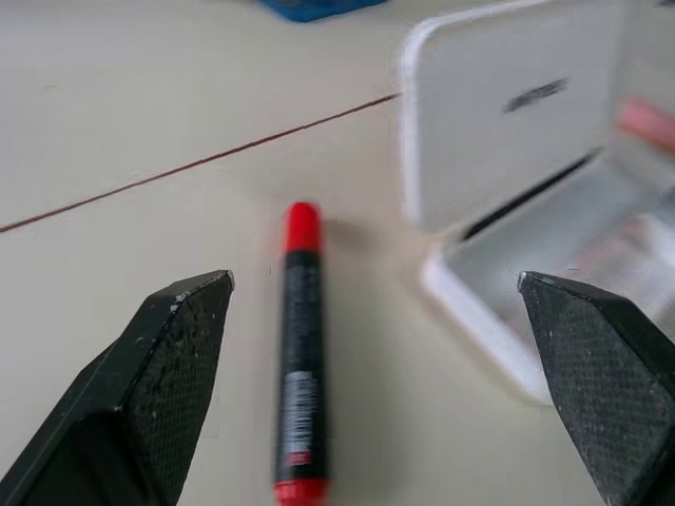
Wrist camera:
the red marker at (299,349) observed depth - 16.3 cm
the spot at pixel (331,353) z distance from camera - 18.4 cm
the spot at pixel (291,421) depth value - 14.6 cm
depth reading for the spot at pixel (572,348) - 8.0 cm
